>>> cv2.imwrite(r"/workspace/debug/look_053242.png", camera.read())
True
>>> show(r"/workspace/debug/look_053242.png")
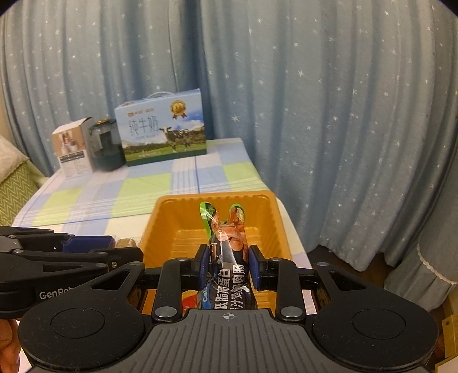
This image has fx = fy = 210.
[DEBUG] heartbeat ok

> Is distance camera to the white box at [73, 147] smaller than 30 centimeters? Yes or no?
no
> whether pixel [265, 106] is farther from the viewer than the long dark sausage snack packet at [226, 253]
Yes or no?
yes
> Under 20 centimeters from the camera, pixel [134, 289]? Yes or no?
yes
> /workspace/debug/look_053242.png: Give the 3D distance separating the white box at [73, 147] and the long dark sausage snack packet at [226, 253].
73.3 centimeters
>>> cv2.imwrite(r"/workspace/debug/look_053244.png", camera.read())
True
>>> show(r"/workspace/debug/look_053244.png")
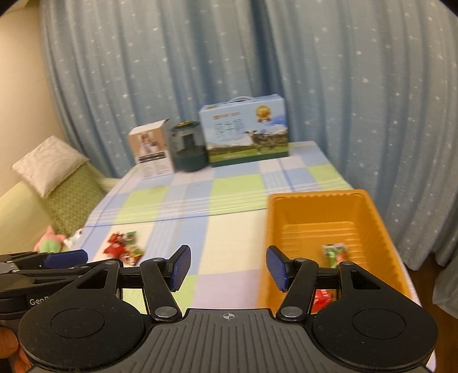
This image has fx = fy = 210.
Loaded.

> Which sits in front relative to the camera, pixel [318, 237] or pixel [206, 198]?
pixel [318, 237]
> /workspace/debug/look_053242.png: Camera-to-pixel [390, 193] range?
78.8 centimeters
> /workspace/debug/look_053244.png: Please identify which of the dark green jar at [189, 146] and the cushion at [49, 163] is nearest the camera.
the dark green jar
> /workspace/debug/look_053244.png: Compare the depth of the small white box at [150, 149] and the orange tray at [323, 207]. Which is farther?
the small white box
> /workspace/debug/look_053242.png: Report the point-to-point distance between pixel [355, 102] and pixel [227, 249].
88.9 centimeters
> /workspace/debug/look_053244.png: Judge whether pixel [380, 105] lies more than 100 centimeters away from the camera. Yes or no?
no
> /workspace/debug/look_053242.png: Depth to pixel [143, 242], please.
30.6 centimeters
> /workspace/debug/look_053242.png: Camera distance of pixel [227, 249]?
13.7 centimeters
